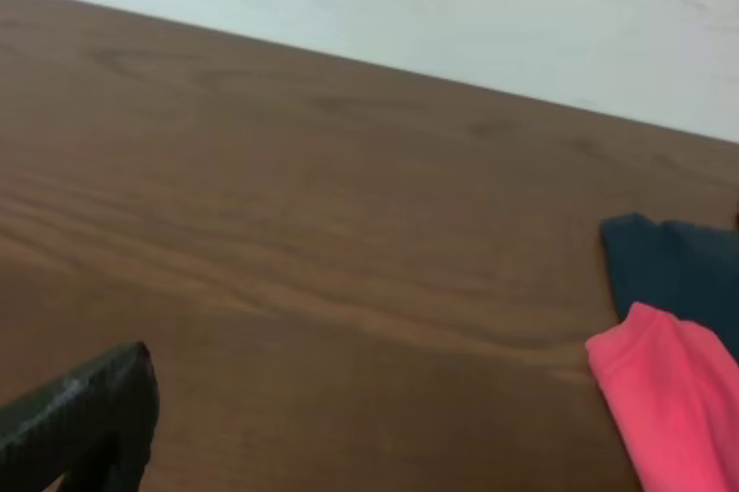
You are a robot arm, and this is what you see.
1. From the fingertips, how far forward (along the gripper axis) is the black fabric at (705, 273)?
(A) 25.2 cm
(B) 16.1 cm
(A) 25.2 cm
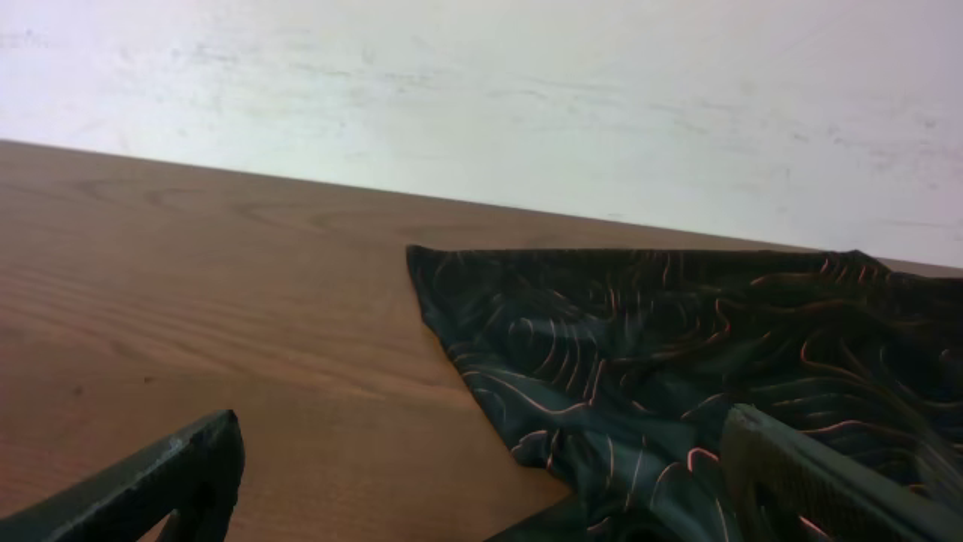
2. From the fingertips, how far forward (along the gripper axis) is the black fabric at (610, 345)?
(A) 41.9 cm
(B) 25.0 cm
(B) 25.0 cm
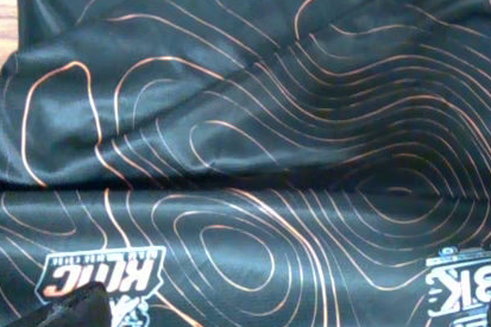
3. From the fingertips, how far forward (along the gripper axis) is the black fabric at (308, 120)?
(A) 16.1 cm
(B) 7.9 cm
(A) 16.1 cm
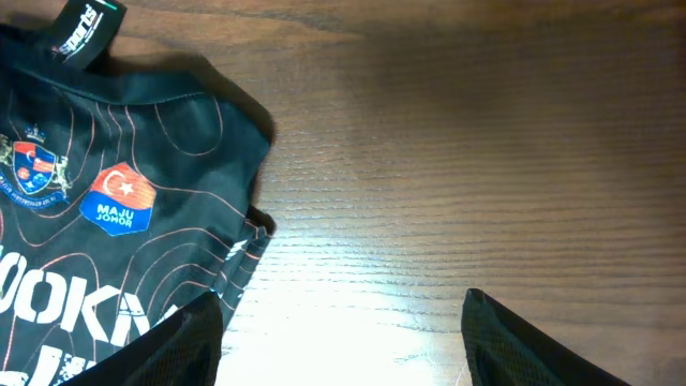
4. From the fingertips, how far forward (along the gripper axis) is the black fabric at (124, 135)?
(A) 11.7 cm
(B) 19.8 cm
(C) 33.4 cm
(A) 11.7 cm
